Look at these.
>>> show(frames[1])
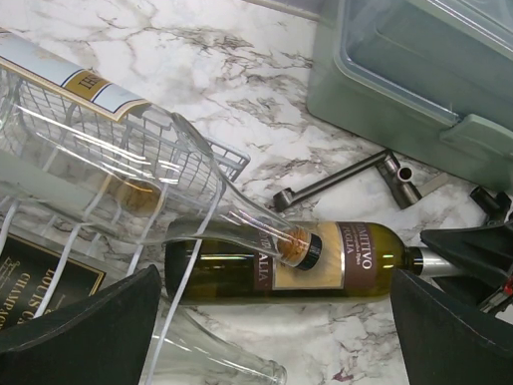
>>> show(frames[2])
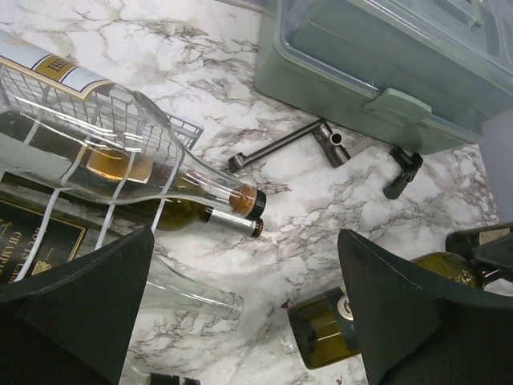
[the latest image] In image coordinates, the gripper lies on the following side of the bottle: right.
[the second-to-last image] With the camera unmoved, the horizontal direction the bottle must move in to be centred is right.
